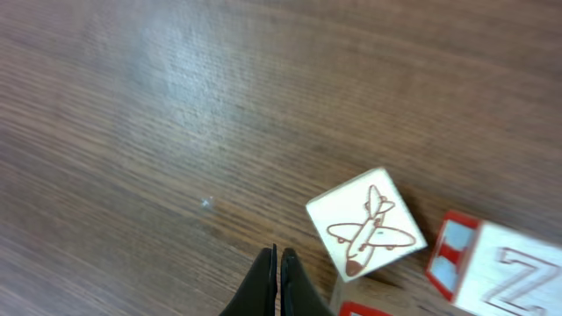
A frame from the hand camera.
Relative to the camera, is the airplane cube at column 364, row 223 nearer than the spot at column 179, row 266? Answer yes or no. yes
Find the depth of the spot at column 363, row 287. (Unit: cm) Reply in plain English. 11cm, roughly.
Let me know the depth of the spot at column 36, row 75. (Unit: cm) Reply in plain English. 16cm from the camera.
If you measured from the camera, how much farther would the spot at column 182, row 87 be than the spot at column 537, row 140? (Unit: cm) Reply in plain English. The spot at column 182, row 87 sits 3cm further back.
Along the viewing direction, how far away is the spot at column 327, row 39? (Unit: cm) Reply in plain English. The spot at column 327, row 39 sits about 13cm away.
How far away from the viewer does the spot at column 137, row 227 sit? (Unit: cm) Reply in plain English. Maybe 14cm.
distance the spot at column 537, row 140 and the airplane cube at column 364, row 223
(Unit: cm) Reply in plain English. I get 8cm.
